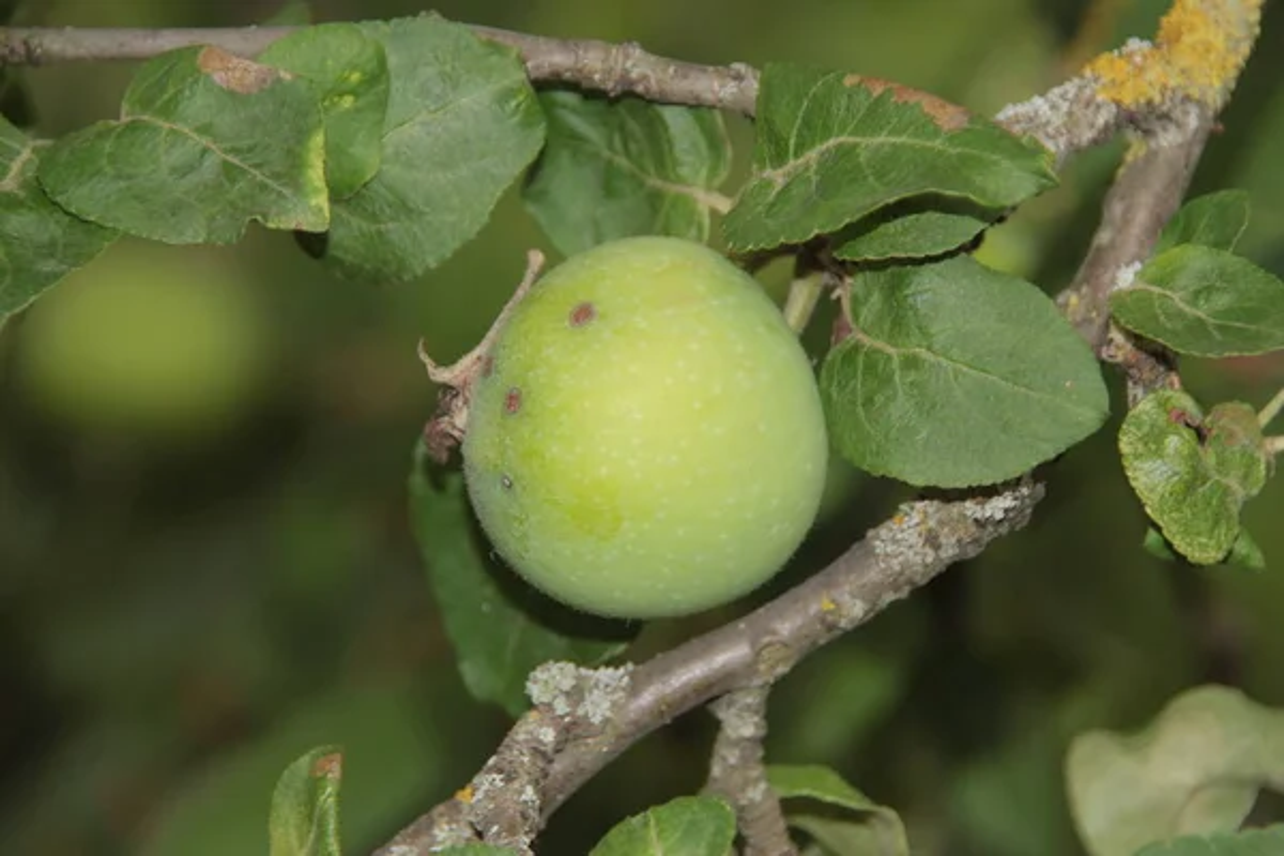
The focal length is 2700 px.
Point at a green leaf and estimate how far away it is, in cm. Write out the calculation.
Pixel: (865, 155)
Endpoints: (754, 159), (1045, 150)
Span in the image = sqrt((1045 - 754)^2 + (159 - 150)^2) = 291 px
Physical span ≈ 3.7 cm
Distance from the camera = focal length * physical span / span in the image = 2700 * 3.7 / 291 = 34.3 cm
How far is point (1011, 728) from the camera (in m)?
0.517
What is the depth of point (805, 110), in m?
0.355
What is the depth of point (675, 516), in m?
0.347
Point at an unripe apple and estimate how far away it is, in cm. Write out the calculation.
Pixel: (647, 431)
Endpoints: (638, 615), (655, 238)
Span in the image = sqrt((655 - 638)^2 + (615 - 238)^2) = 377 px
Physical span ≈ 4.9 cm
Distance from the camera = focal length * physical span / span in the image = 2700 * 4.9 / 377 = 35.1 cm
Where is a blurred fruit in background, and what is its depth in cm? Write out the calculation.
Pixel: (146, 345)
Endpoints: (18, 354), (270, 337)
Span in the image = sqrt((270 - 18)^2 + (354 - 337)^2) = 253 px
Physical span ≈ 5.9 cm
Distance from the camera = focal length * physical span / span in the image = 2700 * 5.9 / 253 = 63.0 cm
